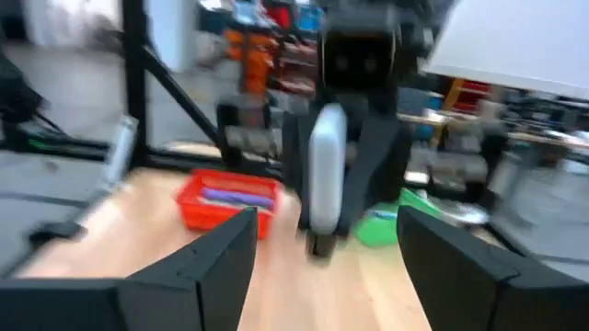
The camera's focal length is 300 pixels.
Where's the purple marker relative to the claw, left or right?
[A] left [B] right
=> A
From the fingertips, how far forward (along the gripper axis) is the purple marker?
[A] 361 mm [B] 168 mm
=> A
